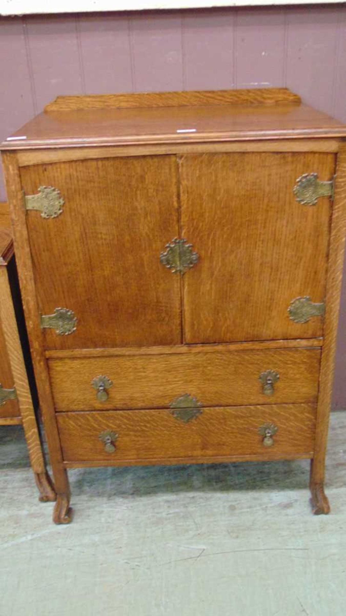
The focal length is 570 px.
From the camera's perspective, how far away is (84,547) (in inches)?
70.2

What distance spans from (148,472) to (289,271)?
0.98m

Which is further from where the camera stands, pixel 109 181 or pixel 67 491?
pixel 67 491

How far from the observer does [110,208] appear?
4.79 ft

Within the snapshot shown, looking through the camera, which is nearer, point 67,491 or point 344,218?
point 344,218

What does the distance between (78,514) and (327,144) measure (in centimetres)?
141

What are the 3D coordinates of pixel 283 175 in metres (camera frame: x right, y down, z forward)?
(0.28, -0.34, 1.43)

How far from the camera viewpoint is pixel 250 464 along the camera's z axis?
210 centimetres

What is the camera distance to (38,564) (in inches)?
68.2

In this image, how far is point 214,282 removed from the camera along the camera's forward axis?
1551 mm

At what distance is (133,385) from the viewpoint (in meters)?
1.71

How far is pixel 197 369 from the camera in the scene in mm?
1686

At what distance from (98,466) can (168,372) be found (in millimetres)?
415

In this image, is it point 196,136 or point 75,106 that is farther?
point 75,106

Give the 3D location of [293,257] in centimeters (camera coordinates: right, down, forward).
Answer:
(33, -14, 153)

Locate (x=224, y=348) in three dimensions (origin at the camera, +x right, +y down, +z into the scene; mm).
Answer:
(151, 117, 1650)

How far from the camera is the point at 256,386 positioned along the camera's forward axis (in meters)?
1.71

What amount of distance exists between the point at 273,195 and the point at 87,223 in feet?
1.59

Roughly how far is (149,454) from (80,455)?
0.22 meters

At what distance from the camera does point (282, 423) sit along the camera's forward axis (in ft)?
5.80

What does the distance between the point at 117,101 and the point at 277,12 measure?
60 centimetres
